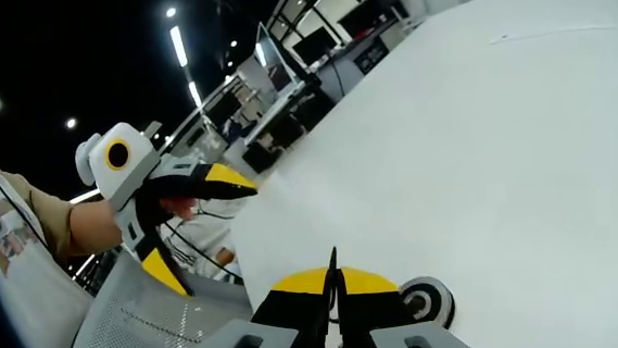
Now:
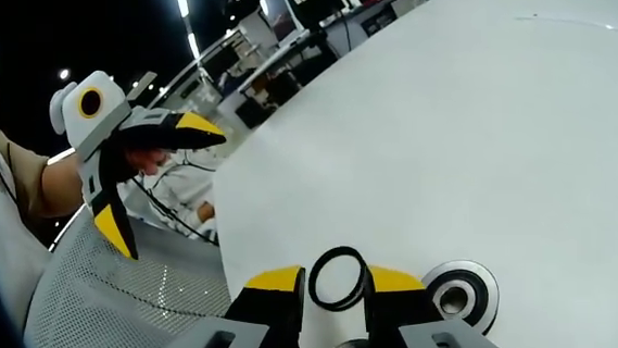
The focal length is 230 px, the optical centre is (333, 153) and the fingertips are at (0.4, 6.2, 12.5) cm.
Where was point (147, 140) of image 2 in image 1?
[178, 190]
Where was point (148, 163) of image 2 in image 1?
[183, 210]
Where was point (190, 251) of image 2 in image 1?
[217, 290]
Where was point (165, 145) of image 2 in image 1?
[198, 195]
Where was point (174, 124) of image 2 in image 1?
[203, 176]
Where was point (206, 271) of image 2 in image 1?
[235, 306]
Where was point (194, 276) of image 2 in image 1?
[224, 311]
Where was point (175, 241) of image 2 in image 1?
[201, 283]
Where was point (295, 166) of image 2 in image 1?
[308, 210]
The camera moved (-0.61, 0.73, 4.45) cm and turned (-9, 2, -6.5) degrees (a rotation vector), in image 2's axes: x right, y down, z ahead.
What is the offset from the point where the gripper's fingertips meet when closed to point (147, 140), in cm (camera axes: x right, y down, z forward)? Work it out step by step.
Match in image 1: (178, 190)
Lens distortion: too large to triangulate
Estimated depth ≈ 16.3 cm
Right of the camera ≈ -17.4 cm
Down from the camera ≈ -1.2 cm
From the fingertips = (right, down, depth) − fingertips = (-17.4, -1.2, 16.3) − (0.4, 6.2, 12.5) = (-17.8, -7.4, 3.8) cm
Between the fingers? no
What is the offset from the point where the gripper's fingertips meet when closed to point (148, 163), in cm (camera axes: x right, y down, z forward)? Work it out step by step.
Match in image 1: (183, 210)
Lens distortion: too large to triangulate
Estimated depth ≈ 18.6 cm
Right of the camera ≈ -19.7 cm
Down from the camera ≈ 1.1 cm
From the fingertips = (right, down, depth) − fingertips = (-19.7, 1.1, 18.6) − (0.4, 6.2, 12.5) = (-20.1, -5.1, 6.1) cm
Between the fingers? no
